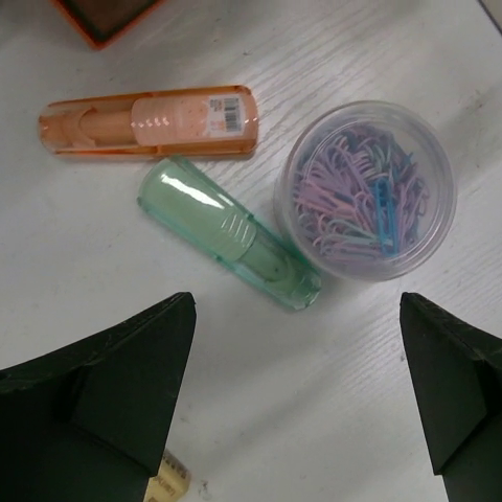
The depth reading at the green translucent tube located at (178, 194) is 0.16 m.
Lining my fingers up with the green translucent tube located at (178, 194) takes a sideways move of 0.05 m to the left.
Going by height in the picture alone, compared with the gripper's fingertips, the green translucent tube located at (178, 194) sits higher.
